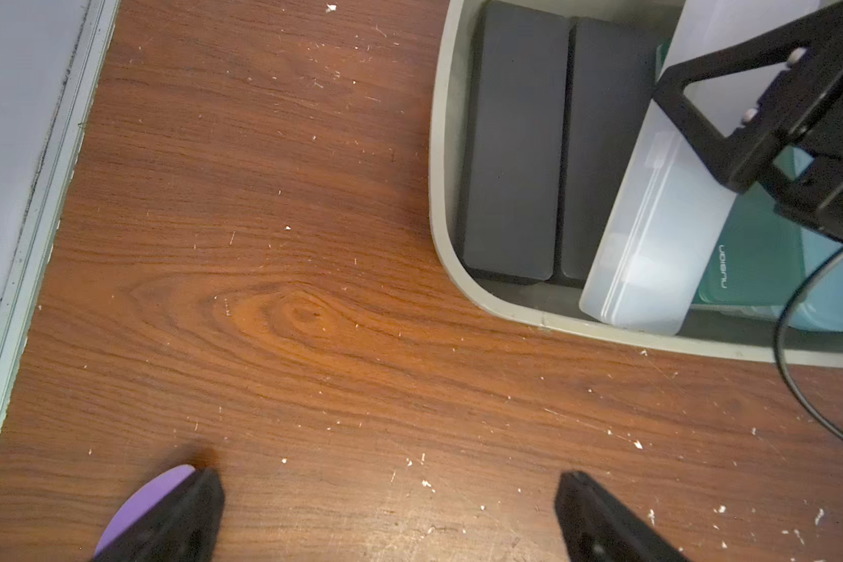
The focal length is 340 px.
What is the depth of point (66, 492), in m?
0.23
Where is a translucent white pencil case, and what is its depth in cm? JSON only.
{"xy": [673, 182], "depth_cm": 19.0}
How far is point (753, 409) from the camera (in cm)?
27.6
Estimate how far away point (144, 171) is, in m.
0.27
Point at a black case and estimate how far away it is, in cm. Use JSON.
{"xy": [601, 140], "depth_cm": 25.7}
